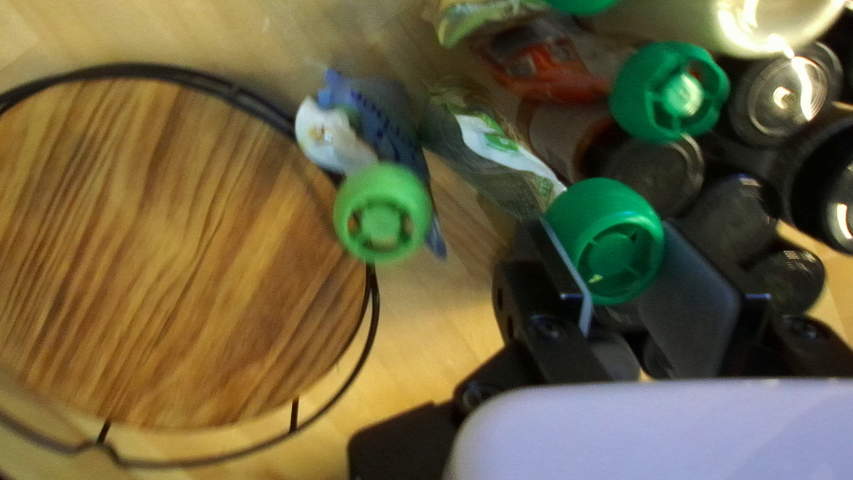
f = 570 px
Which vertical line of a 3x3 composition grid lies closer to the dark green cap at pixel <668, 96>: left or right?
A. right B. left
A
If the picture were flipped upside down, would the dark green cap at pixel <668, 96> be above the lime cap at pixel <603, 220>?
A. yes B. no
B
